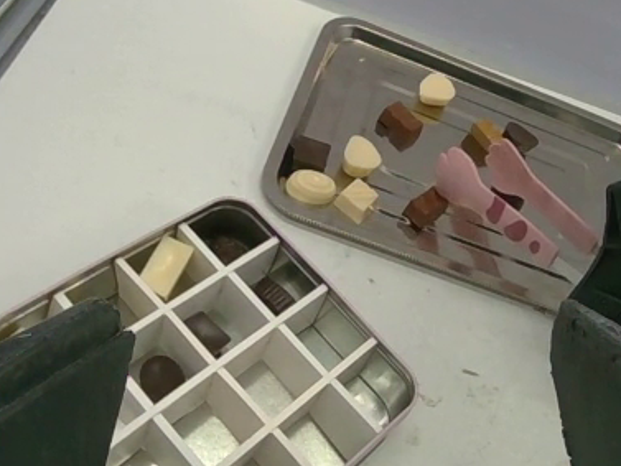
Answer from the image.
Figure out the depth difference between point (150, 344) and the closer point (104, 397)
Use cm. Roughly is fine. Tell me briefly. Around 27 cm deeper.
Is point (139, 88) farther from the camera than point (51, 312)? Yes.
Let me know the depth of point (2, 170). Use cm. Roughly is fine. Tell me briefly. Around 51 cm.
depth from camera for point (88, 241)
Use cm. Roughly is fine. Tell me briefly. I'd say 49 cm.
Where along the depth axis is point (537, 371), counting from the camera? Use cm. Roughly is fine. Tell me briefly. The depth is 52 cm.
How distant is point (2, 170) from point (150, 344)? Use cm. Roughly is fine. Tell me briefly. Approximately 19 cm.
In three-dimensional space, how far apart are point (139, 88) and point (537, 371)? Use cm. Roughly is fine. Tell me briefly. They're about 38 cm apart.
In the actual world, point (104, 397) is how far from point (88, 241)? Use cm. Roughly is fine. Tell me briefly. roughly 37 cm
